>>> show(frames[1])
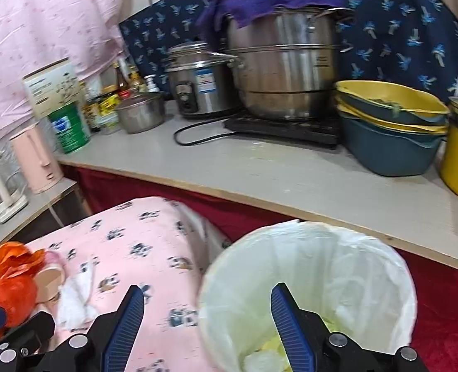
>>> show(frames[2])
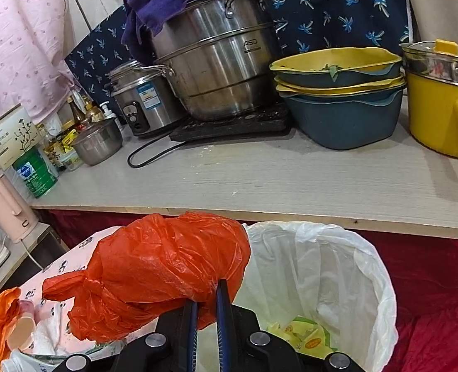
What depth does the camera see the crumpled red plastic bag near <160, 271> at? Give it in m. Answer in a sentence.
The crumpled red plastic bag near <160, 271> appears at a camera distance of 0.107 metres.
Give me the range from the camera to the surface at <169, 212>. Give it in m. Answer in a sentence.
The depth of the surface at <169, 212> is 0.408 metres.
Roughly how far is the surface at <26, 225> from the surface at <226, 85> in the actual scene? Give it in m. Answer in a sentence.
The distance from the surface at <26, 225> to the surface at <226, 85> is 0.830 metres.
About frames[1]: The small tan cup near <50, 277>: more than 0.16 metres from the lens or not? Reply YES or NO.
YES
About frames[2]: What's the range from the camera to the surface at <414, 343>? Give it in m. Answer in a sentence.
From the lens, the surface at <414, 343> is about 0.430 metres away.
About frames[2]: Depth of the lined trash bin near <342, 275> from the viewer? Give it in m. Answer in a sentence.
From where the picture was taken, the lined trash bin near <342, 275> is about 0.264 metres away.
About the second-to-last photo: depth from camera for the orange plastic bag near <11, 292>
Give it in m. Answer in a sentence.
Relative to the camera, the orange plastic bag near <11, 292> sits at a depth of 0.210 metres.
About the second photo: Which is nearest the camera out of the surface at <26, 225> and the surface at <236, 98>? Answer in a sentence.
Of the two, the surface at <26, 225> and the surface at <236, 98>, the one nearest the camera is the surface at <236, 98>.
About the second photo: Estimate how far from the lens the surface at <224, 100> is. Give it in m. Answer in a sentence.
From the lens, the surface at <224, 100> is about 0.516 metres away.
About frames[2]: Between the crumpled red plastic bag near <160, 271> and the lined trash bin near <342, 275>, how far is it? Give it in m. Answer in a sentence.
The lined trash bin near <342, 275> and the crumpled red plastic bag near <160, 271> are 0.235 metres apart.
